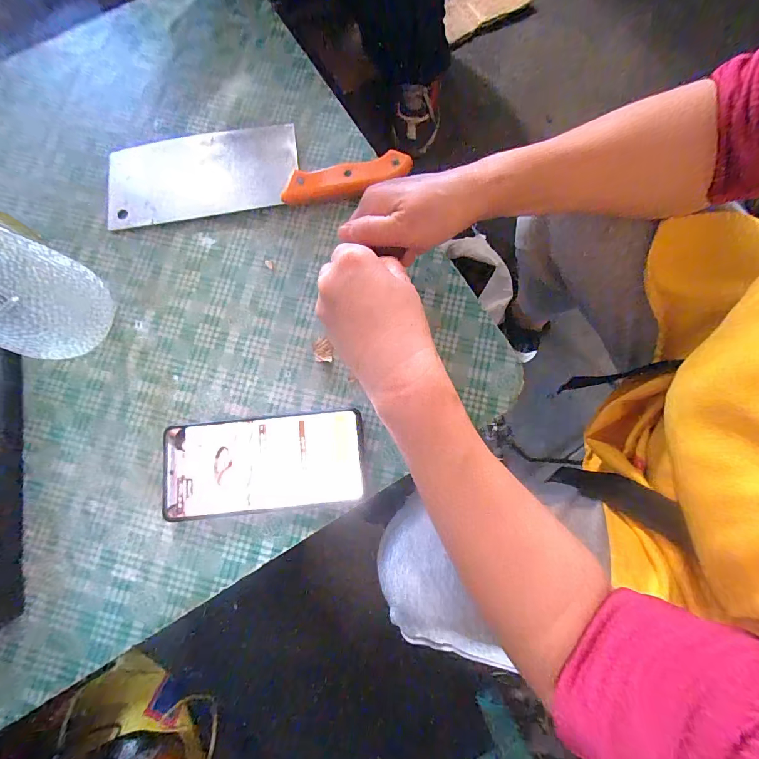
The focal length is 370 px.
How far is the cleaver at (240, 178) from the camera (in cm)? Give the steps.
Opposite edges: (106, 204), (413, 162)
Real span across the line of sight ~ 30.2 cm
Apparent span = sqrt((413 - 106)**2 + (204 - 162)**2) = 310 px
Distance from the camera = focal length * real span / apparent span = 370 * 30.2 / 310 = 36.0 cm
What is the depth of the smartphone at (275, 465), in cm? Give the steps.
Opposite edges: (163, 475), (362, 455)
Real span across the line of sight ~ 16.7 cm
Apparent span = sqrt((362 - 163)**2 + (475 - 455)**2) = 200 px
Distance from the camera = focal length * real span / apparent span = 370 * 16.7 / 200 = 30.9 cm
